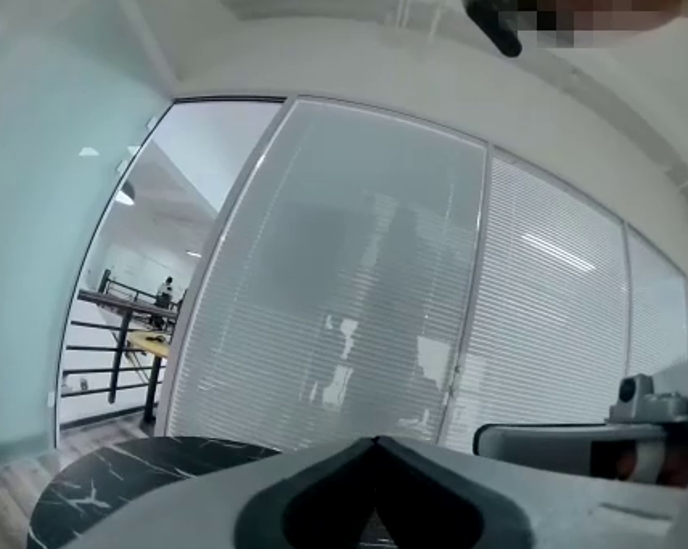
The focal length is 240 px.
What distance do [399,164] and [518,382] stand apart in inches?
44.54

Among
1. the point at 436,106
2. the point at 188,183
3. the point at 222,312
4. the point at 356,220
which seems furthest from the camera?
the point at 188,183

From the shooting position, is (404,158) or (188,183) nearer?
(404,158)

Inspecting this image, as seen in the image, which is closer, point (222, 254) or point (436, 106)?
point (222, 254)

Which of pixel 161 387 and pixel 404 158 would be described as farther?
pixel 404 158

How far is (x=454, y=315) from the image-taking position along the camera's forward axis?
893 millimetres

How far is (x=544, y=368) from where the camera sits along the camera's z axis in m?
0.80

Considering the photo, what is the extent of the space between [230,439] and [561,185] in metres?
2.13

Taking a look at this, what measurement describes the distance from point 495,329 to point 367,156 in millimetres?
987

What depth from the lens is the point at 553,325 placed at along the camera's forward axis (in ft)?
2.83

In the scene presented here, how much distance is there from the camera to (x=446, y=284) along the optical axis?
93.7 centimetres

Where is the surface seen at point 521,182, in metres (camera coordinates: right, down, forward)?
(0.936, -0.548, 1.119)

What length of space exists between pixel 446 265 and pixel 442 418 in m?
0.62

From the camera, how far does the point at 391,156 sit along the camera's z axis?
115.2 cm

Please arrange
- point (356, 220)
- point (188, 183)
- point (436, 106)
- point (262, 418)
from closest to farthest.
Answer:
point (262, 418) < point (356, 220) < point (436, 106) < point (188, 183)

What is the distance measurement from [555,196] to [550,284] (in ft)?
1.89

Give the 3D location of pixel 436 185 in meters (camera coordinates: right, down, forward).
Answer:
(0.423, -0.435, 1.098)

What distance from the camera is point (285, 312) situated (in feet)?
3.02

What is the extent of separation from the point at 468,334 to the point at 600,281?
0.95 m

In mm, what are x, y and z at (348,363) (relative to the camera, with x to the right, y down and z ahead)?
(10, 324, 846)

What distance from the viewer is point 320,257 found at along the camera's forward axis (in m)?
0.99

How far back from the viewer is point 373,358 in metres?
0.85

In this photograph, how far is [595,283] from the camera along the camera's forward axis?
927 mm
